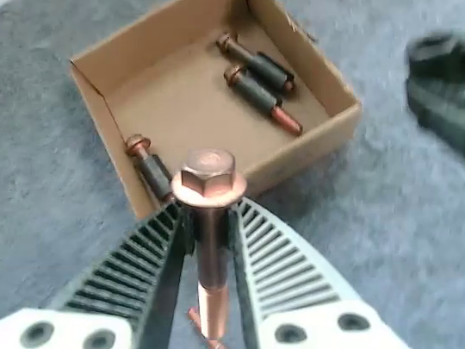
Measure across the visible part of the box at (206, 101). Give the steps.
Physical size: about 15.9 cm
Edge pixels: (110, 156), (311, 41)
Apparent size = sqrt((311 - 110)^2 + (156 - 41)^2) = 232 px
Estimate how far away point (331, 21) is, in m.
0.326
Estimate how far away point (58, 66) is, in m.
0.367
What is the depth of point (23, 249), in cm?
30.3
